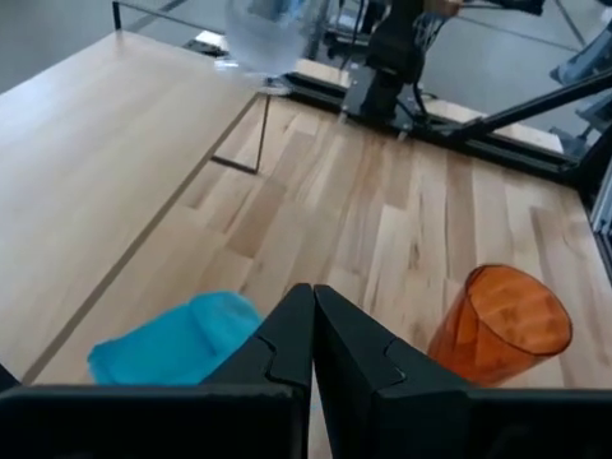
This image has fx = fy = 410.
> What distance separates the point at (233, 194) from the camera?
That's 0.536m.
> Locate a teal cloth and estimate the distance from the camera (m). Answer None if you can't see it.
(176, 338), 0.363m
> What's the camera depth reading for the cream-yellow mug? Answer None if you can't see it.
None
